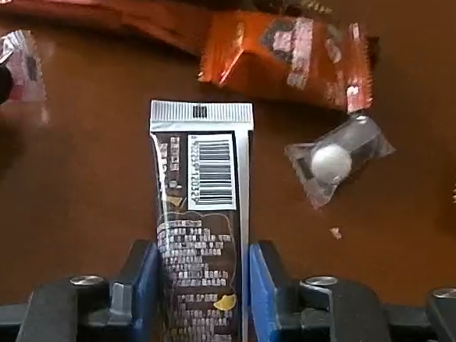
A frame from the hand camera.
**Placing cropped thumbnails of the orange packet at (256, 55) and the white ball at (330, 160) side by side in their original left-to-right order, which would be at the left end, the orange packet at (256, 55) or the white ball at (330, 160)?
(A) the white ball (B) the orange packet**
(B) the orange packet

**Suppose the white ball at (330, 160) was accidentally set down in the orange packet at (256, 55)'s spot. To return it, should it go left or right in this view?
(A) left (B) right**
(B) right

